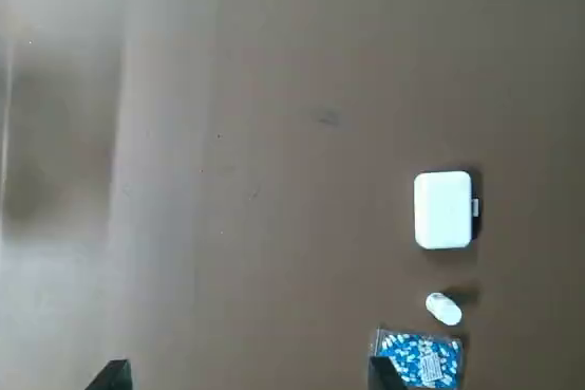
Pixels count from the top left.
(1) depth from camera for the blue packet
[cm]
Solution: Approximately 62.3 cm
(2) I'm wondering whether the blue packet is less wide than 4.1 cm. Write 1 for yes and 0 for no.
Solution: 0
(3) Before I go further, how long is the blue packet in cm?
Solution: Approximately 13.6 cm
